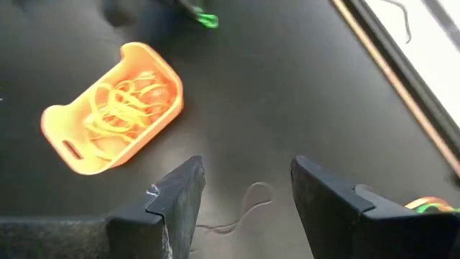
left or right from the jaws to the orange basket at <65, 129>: left
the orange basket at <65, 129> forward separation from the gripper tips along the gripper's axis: 17 centimetres
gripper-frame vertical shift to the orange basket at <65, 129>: down 5 centimetres
